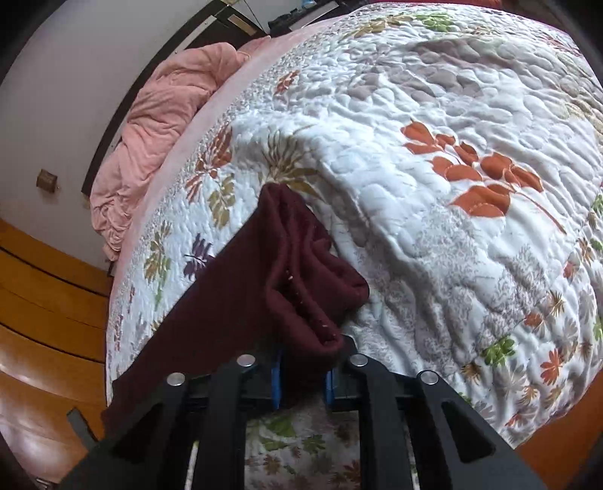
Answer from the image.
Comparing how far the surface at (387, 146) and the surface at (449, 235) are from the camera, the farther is the surface at (387, 146).
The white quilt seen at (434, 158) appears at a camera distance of 10.3 cm.
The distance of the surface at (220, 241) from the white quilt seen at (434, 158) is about 20.5 cm.
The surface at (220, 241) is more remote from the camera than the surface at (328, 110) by 5.1 cm.
